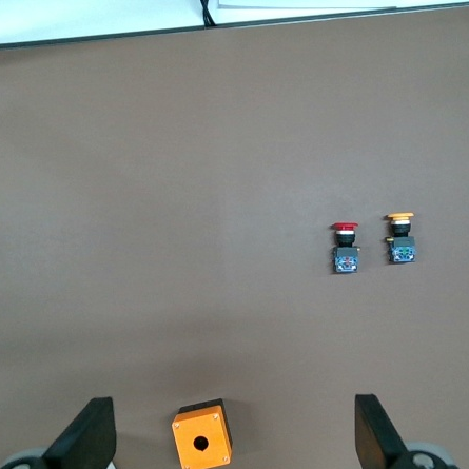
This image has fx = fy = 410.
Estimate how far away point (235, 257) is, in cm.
65.4
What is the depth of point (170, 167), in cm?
65.2
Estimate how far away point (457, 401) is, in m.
0.657
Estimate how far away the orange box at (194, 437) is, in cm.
61.1
